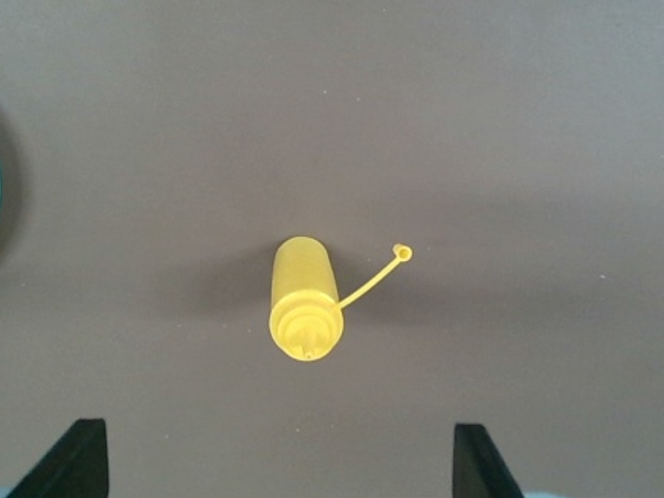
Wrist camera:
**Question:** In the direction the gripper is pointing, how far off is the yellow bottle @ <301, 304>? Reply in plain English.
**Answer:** Something like 0.204 m.

